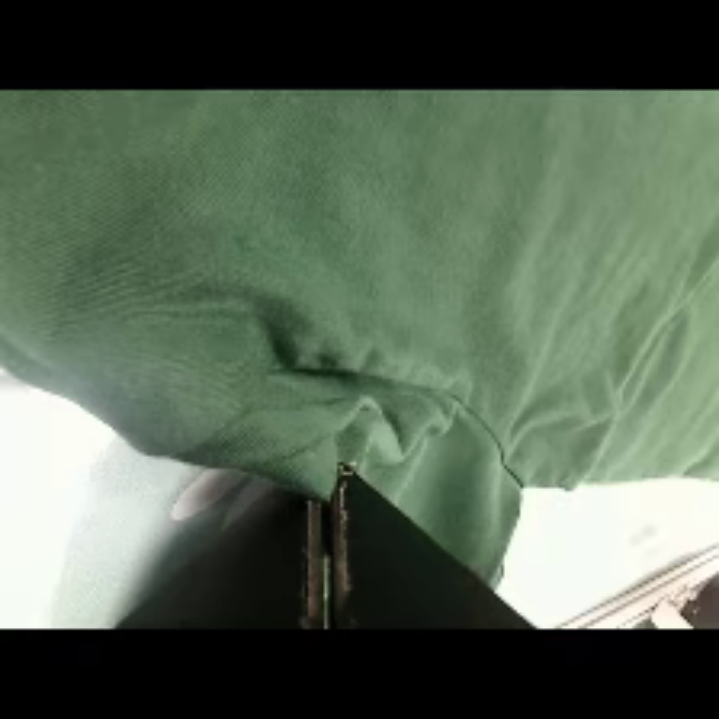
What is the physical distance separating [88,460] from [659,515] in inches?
16.48

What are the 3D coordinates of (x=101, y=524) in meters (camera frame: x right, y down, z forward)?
(-0.055, 0.036, 0.181)

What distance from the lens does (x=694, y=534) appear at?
1.889 feet

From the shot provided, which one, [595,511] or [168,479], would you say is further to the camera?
[595,511]

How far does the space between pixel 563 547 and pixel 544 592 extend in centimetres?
3.2

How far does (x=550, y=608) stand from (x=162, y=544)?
30.5 centimetres

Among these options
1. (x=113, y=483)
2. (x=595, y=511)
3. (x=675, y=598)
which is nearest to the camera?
(x=113, y=483)

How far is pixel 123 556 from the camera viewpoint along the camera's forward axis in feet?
0.628

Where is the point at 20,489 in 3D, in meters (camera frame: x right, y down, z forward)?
(-0.066, 0.025, 0.161)

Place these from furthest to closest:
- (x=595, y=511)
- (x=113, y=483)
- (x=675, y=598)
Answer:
(x=675, y=598) → (x=595, y=511) → (x=113, y=483)

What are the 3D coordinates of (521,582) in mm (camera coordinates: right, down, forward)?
(93, 106, 386)

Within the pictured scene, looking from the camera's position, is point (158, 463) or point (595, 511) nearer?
point (158, 463)

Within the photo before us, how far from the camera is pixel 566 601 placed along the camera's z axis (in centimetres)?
45.1

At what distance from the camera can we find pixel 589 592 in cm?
46.9

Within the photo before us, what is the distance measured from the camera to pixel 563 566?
16.36 inches

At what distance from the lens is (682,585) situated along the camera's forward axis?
2.053ft

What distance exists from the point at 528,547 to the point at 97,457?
253mm

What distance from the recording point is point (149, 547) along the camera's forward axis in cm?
19.5

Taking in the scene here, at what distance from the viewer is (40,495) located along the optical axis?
16.5 centimetres

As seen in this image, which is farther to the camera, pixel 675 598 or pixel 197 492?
pixel 675 598

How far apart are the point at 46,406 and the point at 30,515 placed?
0.027 m

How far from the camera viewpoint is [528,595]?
40.2 centimetres
